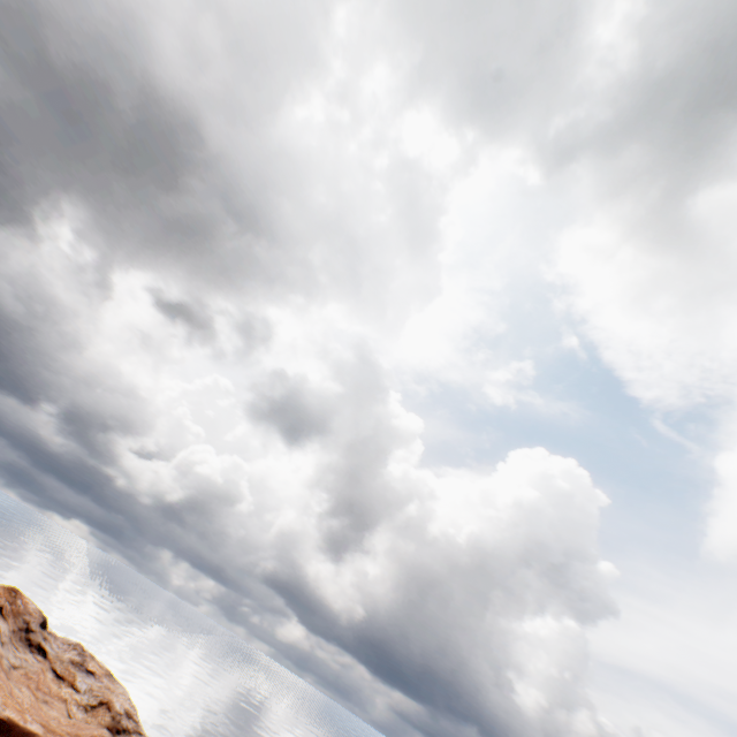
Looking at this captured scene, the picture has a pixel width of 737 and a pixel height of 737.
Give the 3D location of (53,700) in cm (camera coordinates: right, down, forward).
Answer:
(-2898, 3057, 3391)

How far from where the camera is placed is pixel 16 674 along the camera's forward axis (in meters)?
32.4

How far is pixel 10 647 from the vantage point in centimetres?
3397

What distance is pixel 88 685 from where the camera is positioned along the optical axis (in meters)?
39.6

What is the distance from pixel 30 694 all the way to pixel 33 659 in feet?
20.0

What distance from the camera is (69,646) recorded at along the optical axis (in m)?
40.8

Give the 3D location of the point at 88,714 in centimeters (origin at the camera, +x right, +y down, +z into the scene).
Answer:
(-2815, 3475, 3700)

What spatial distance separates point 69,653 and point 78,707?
597 centimetres

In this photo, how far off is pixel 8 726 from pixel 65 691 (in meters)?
16.6

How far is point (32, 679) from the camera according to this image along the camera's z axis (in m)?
33.8

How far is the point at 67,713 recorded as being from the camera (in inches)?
1375

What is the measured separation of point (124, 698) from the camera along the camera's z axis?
42375 millimetres

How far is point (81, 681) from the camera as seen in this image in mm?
39281

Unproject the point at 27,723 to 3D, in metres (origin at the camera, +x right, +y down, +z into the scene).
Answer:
(-22.93, 23.86, 24.75)

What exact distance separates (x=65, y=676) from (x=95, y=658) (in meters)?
5.93

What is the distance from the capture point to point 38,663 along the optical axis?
35875 mm

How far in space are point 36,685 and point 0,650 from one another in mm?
5890
